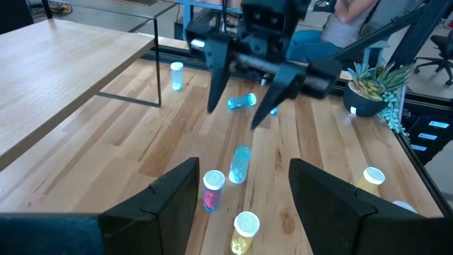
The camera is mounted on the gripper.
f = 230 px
Input: How far above or below the gripper's pointing line does the yellow bottle at column 245, row 220 sit in the in-hand camera? Give it in millimetres.
Output: 124 mm down
